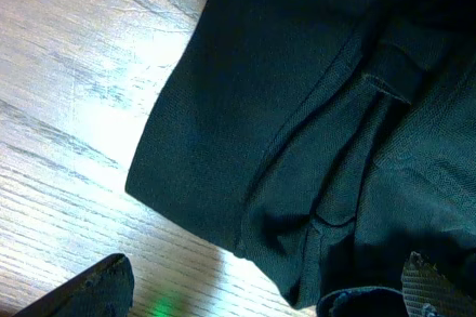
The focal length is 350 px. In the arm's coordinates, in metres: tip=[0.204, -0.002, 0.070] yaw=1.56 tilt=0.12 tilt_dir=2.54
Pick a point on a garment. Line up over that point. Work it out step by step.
Garment: at (380, 124)
Where the gripper would land: (256, 164)
Error right in the image: about 0.052 m
Error up in the image: about 0.023 m
Image right, in the arm's axes = (cos(yaw), sin(yaw)) = (cos(1.56), sin(1.56)) = (0.011, 1.000)
Image up, in the arm's axes = (-sin(yaw), cos(yaw)) = (-1.000, 0.011)
Move = error right * image right + error up * image up = 0.052 * (0.011, 1.000) + 0.023 * (-1.000, 0.011) = (-0.022, 0.052) m
New position = tip + move = (0.204, -0.002) + (-0.022, 0.052) = (0.182, 0.050) m
Distance to move = sqrt((-0.022)^2 + 0.052^2) = 0.056 m
Lined up already (within 0.02 m)? 0.056 >= 0.02, so no
